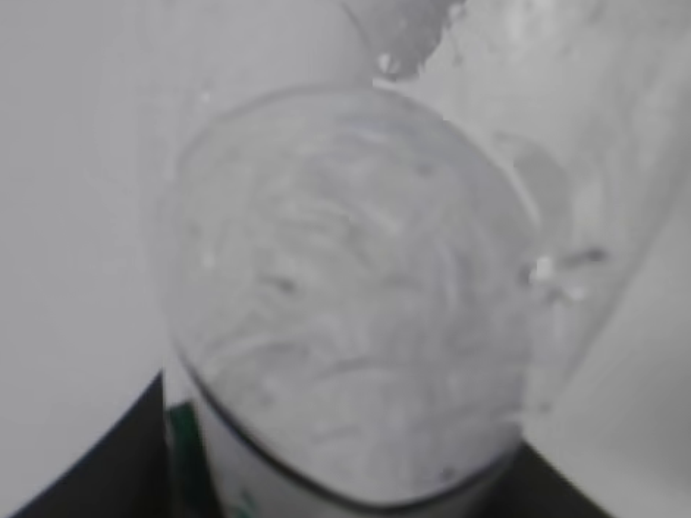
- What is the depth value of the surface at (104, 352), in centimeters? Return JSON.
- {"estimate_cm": 37.8}
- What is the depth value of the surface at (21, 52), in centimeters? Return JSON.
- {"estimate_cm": 31.9}
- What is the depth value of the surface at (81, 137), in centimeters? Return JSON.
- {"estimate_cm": 34.7}
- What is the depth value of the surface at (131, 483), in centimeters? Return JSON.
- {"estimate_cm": 8.3}
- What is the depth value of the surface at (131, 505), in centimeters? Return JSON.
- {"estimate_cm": 7.9}
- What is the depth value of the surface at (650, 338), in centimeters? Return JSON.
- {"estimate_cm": 31.2}
